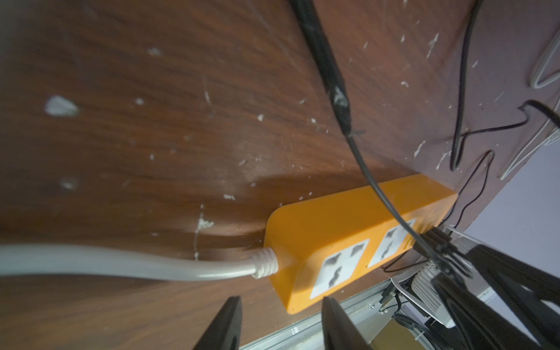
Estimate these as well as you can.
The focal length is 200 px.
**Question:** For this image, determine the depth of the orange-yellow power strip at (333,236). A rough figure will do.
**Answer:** 9 cm.

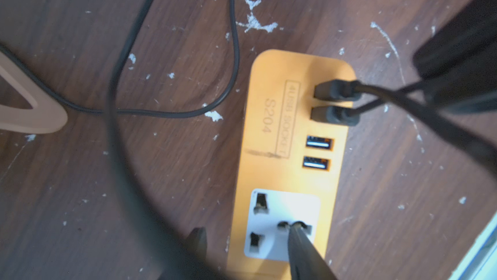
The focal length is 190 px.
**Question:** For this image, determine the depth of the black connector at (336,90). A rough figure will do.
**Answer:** 8 cm.

